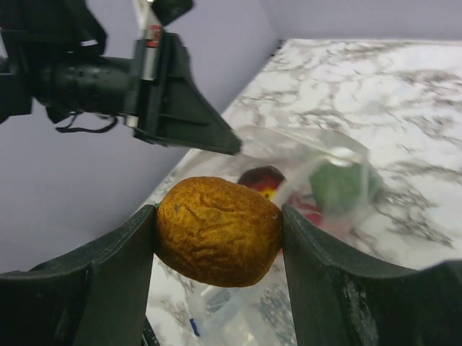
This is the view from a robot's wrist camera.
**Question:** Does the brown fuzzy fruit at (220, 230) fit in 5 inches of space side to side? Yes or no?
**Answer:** yes

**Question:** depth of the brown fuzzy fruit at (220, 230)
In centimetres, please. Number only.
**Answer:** 12.1

